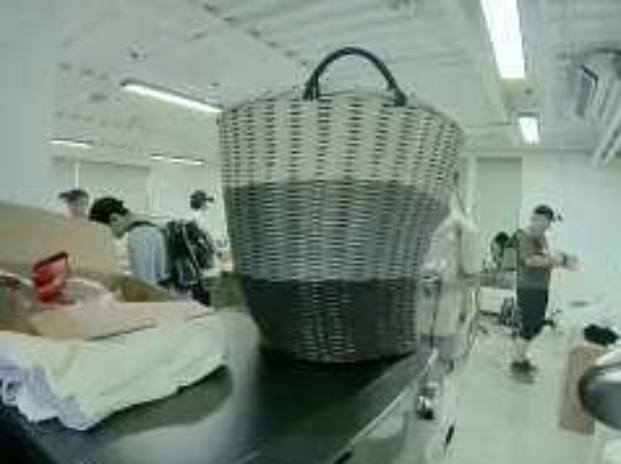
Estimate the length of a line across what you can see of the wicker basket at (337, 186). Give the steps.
Physical size ≈ 36.9 cm
Opposite edges: (227, 213), (446, 198)
Apparent size = √((446 - 227)² + (213 - 198)²) = 220 px
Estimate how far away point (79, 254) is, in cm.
138.0
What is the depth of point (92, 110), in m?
4.018
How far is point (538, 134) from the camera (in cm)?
380.6
